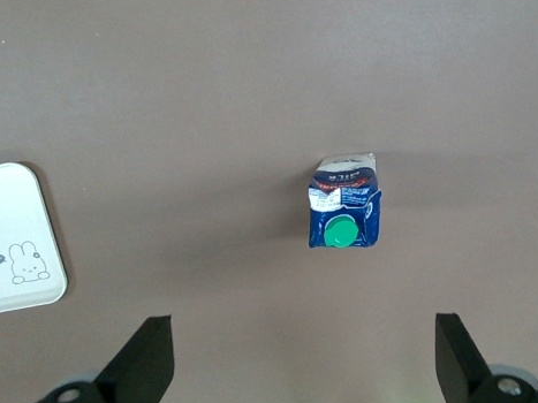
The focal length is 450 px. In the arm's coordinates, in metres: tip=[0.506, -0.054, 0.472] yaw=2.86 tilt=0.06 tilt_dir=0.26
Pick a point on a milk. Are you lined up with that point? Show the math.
Milk: at (345, 204)
Spot straight below the gripper: (339, 152)
Gap right in the image ≈ 0.010 m
Gap up in the image ≈ -0.025 m
Image right, in the arm's axes = (cos(yaw), sin(yaw)) = (cos(2.86), sin(2.86)) = (-0.961, 0.278)
Image up, in the arm's axes = (-sin(yaw), cos(yaw)) = (-0.278, -0.961)
Move = gap right × image right + gap up × image up = 0.010 × (-0.961, 0.278) + (-0.025) × (-0.278, -0.961) = (-0.003, 0.027) m
Goal = tip + move = (0.506, -0.054) + (-0.003, 0.027) = (0.503, -0.027) m
Length of the move = √((-0.003)² + 0.027²) = 0.027 m
Lined up (within 0.02 m)? 0.027 ≥ 0.02, so no
